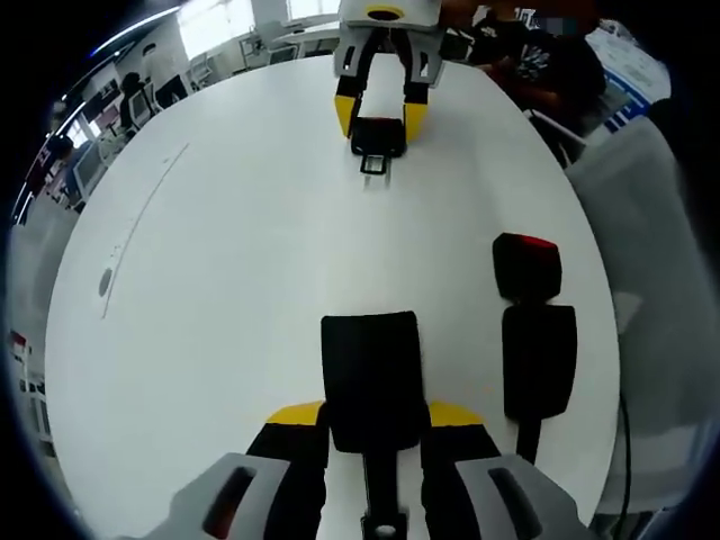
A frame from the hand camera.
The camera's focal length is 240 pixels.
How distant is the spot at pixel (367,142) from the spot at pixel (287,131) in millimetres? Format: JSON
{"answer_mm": 114}

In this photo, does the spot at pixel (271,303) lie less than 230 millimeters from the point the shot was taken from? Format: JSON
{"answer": true}

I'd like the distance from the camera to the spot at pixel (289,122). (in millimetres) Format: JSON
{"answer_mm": 234}

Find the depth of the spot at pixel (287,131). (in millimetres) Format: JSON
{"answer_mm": 225}

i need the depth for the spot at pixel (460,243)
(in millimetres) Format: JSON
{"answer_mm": 167}

